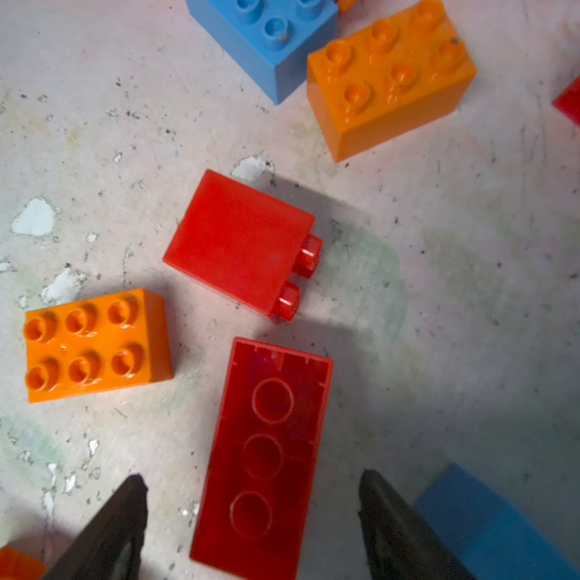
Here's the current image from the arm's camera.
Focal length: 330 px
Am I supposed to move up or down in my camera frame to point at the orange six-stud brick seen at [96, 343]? Up
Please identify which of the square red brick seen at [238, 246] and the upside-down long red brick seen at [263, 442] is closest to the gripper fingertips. The upside-down long red brick
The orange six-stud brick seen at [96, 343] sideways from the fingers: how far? 5.4 centimetres left
